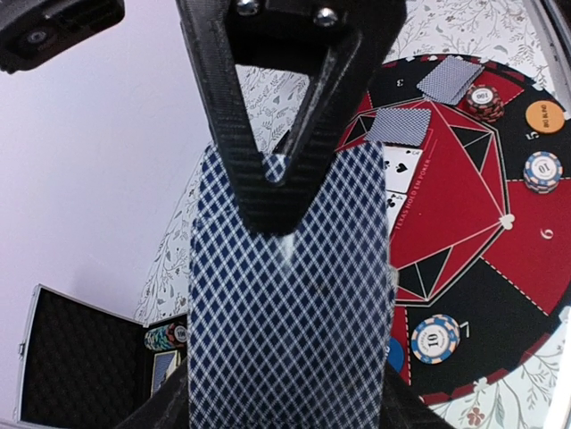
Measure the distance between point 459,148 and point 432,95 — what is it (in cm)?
9.9

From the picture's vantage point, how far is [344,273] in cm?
7.2

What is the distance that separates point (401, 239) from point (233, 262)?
0.27 meters

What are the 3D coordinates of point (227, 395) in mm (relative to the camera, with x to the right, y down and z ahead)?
(-14, 47, 67)

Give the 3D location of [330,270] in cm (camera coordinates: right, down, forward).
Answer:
(1.1, 1.4, 7.2)

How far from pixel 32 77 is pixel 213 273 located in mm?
637

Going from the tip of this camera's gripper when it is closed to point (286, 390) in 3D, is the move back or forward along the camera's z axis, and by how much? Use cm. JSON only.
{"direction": "back", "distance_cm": 2.7}

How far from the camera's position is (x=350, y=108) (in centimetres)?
8.1

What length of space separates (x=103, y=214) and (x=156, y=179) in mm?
143

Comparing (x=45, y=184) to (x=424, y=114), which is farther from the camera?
(x=45, y=184)

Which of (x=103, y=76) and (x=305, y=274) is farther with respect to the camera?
(x=103, y=76)

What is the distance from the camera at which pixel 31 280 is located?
0.43m

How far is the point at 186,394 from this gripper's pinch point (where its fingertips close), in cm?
3.7

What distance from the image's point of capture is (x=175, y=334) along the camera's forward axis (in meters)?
0.41

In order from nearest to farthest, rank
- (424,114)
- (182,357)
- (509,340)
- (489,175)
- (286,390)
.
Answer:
(286,390) → (509,340) → (489,175) → (424,114) → (182,357)

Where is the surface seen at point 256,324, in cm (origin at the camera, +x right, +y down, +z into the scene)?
(-0.7, 2.8, 7.2)

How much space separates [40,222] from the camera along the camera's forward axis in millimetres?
449

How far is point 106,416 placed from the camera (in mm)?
335

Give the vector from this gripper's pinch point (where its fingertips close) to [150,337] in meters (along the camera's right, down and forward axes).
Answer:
(-0.219, 0.156, 0.344)

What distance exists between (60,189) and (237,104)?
58.0cm

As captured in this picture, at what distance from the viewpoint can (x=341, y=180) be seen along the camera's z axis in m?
0.08

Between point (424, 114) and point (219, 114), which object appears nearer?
point (219, 114)

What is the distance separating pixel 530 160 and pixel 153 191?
662 millimetres

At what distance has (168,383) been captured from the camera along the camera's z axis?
6.9cm

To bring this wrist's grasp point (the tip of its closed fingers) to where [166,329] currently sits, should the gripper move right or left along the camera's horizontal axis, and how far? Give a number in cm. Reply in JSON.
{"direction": "left", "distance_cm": 18.3}

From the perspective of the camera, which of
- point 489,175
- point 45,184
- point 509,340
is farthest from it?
point 45,184

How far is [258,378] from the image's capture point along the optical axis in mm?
68
